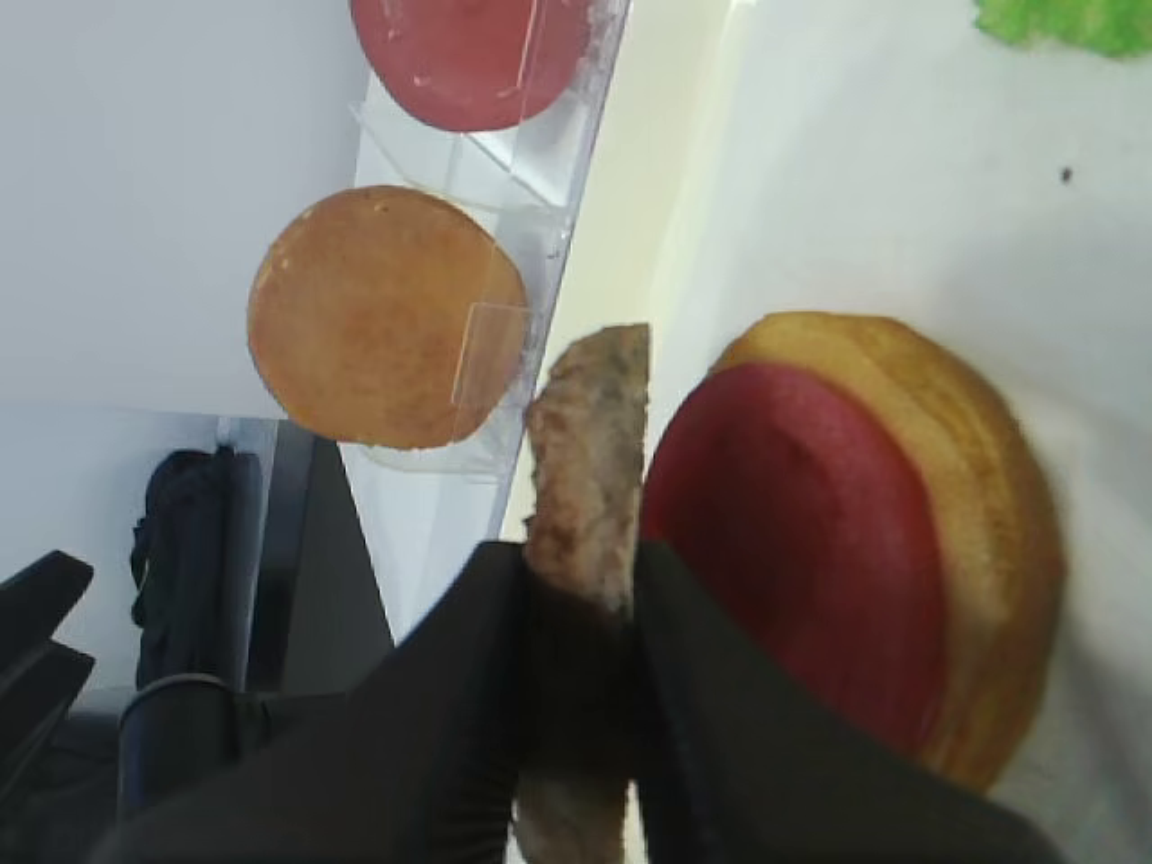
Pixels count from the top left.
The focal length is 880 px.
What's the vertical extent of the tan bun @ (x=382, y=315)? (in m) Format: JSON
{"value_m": 0.090}
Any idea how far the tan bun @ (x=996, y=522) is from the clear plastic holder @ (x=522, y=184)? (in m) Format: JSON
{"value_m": 0.258}
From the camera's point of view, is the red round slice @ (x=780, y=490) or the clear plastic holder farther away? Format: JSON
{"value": "clear plastic holder"}
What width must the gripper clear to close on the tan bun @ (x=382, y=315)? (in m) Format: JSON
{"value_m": 0.093}
